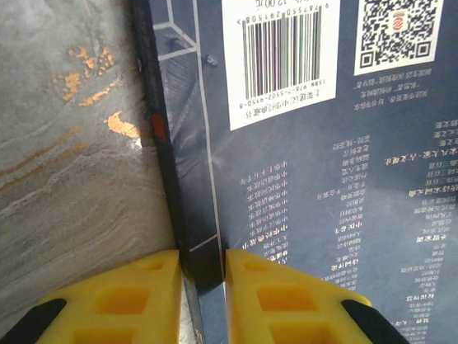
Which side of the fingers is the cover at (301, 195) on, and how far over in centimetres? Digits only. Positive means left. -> -2.9
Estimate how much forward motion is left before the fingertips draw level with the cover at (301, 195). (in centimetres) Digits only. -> 1.0
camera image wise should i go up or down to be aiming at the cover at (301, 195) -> up
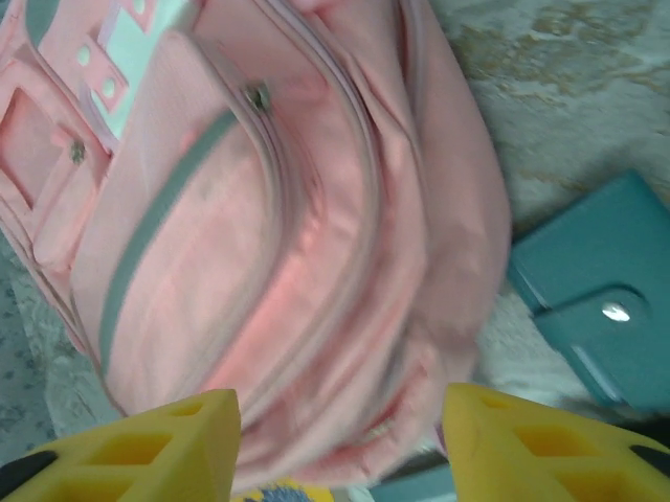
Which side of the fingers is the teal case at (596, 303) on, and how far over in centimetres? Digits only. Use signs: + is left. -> -12.9
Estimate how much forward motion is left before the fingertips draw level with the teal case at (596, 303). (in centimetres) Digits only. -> 10.2
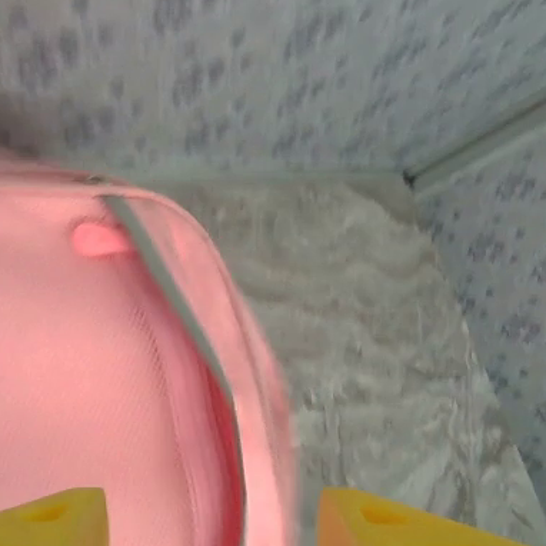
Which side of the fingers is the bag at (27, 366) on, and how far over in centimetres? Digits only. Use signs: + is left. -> 7.3
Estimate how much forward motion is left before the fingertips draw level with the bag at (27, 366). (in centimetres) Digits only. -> 12.2
